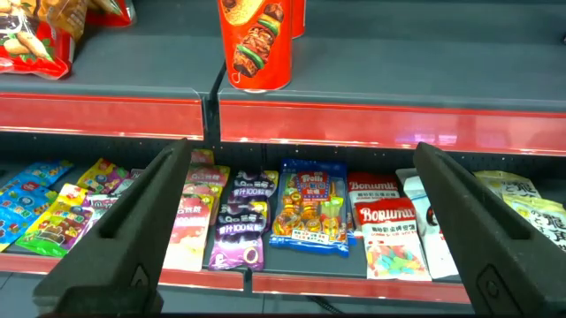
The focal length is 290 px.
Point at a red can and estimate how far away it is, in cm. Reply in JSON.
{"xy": [254, 18], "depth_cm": 23.5}
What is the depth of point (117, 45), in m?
0.36
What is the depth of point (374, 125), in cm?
27.2
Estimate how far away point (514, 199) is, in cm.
66.2
